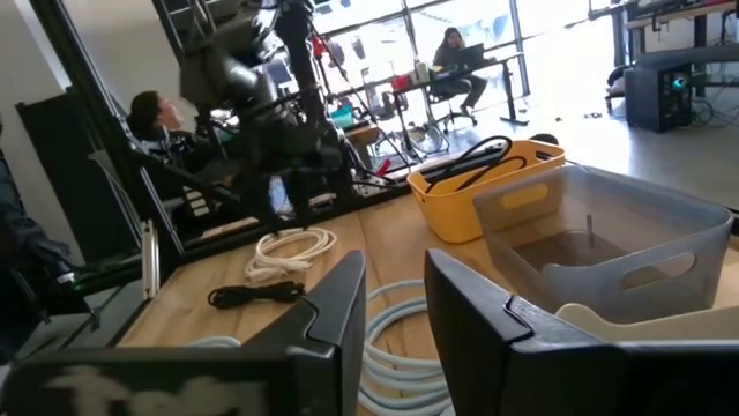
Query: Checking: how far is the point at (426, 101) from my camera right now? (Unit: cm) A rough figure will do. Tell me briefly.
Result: In camera coordinates, the point at (426, 101) has a depth of 394 centimetres.
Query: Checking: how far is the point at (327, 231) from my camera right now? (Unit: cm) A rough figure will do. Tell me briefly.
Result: In camera coordinates, the point at (327, 231) has a depth of 68 centimetres.
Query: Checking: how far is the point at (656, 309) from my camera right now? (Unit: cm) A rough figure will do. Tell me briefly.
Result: In camera coordinates, the point at (656, 309) has a depth of 29 centimetres.
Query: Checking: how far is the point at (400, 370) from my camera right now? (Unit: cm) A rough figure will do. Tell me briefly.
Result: In camera coordinates, the point at (400, 370) has a depth of 33 centimetres.
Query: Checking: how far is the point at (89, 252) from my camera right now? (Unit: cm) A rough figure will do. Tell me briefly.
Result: In camera coordinates, the point at (89, 252) has a depth of 361 centimetres.
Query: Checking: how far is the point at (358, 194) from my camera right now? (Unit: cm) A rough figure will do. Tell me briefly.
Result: In camera coordinates, the point at (358, 194) has a depth of 76 centimetres.
